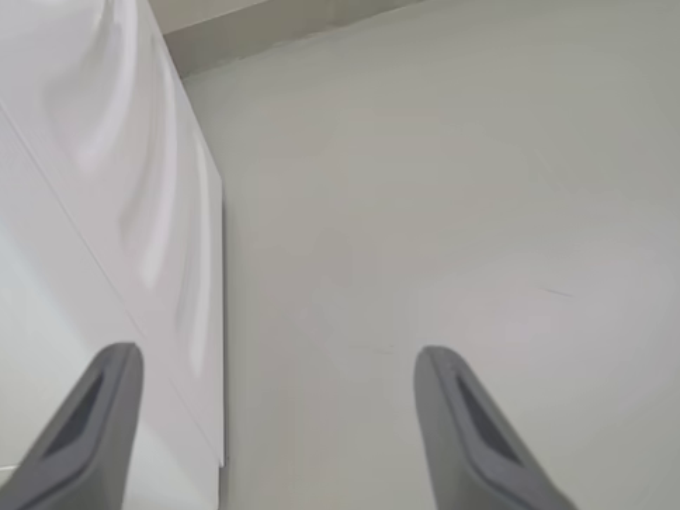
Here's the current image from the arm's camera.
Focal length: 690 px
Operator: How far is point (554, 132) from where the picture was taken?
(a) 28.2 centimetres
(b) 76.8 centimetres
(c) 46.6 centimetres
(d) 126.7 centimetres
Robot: (b) 76.8 centimetres
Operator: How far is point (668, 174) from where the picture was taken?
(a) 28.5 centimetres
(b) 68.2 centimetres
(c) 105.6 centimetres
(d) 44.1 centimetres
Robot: (b) 68.2 centimetres
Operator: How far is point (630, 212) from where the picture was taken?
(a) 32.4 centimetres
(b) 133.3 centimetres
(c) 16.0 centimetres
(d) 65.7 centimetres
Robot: (d) 65.7 centimetres
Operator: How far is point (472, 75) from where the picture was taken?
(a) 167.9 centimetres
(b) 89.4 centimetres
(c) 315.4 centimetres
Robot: (b) 89.4 centimetres
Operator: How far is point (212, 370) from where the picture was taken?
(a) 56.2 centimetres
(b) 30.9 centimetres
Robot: (a) 56.2 centimetres
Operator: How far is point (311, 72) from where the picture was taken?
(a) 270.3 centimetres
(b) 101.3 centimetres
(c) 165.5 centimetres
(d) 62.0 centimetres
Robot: (b) 101.3 centimetres
